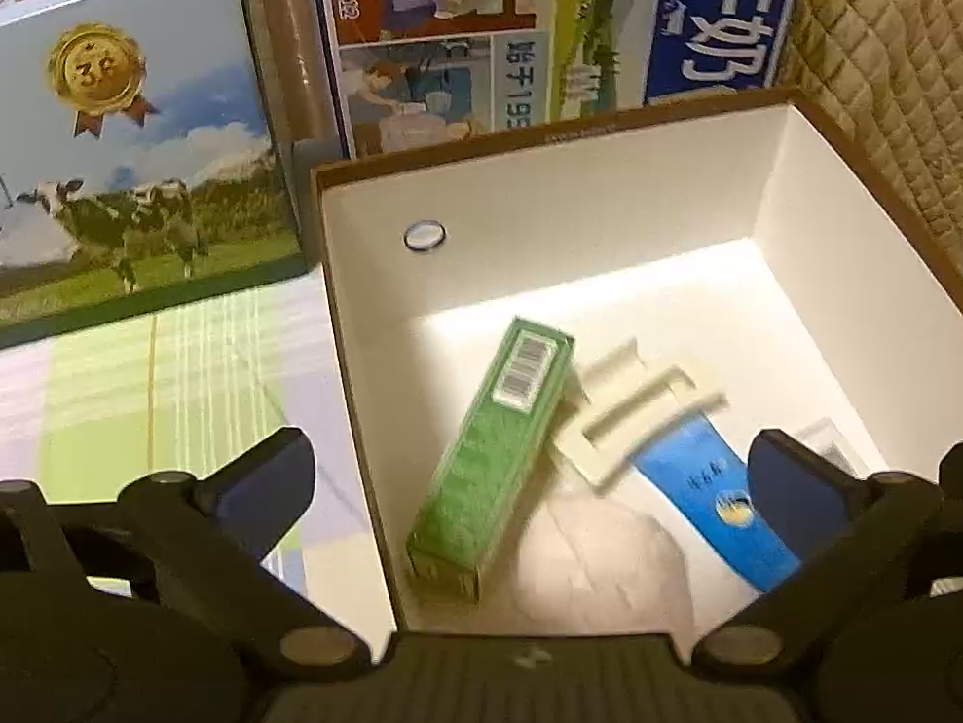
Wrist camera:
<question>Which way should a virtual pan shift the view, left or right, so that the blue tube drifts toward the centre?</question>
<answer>Right</answer>
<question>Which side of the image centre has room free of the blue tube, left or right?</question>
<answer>Left</answer>
